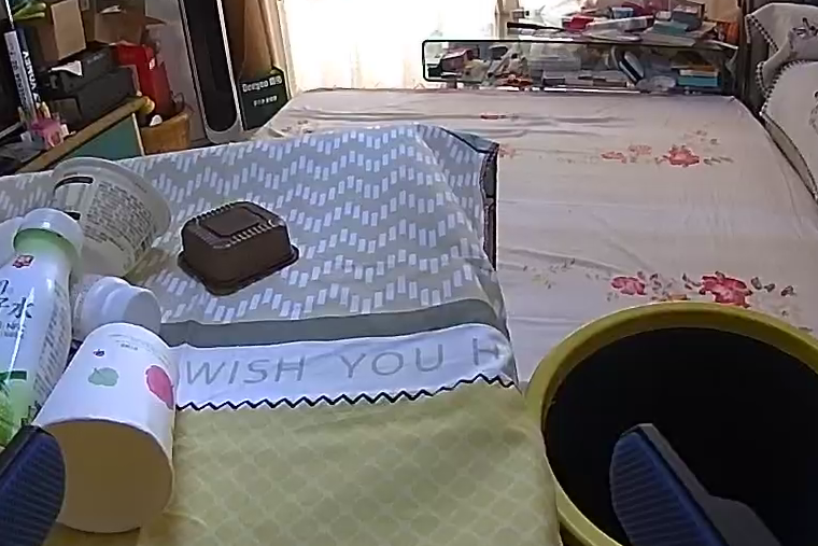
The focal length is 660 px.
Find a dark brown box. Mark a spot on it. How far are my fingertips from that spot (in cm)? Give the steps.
Where the fingertips would meet: pixel (341, 431), depth ≈ 12.9 cm
Dark brown box: pixel (236, 246), depth ≈ 42.0 cm
Forward = object depth − fingertip depth = 42.0 − 12.9 = 29.1 cm
Right of the fingertips ≈ -6.5 cm
Down from the fingertips ≈ -3.8 cm
Straight-line distance = √(forward² + right² + down²) = √(29.1² + (-6.5)² + (-3.8)²) = 30.1 cm
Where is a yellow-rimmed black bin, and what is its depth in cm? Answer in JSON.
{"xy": [709, 439], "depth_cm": 41.2}
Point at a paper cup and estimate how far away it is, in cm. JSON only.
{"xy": [117, 429], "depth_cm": 23.7}
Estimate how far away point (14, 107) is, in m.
2.029
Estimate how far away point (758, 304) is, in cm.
111.1
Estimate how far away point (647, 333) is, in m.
0.411
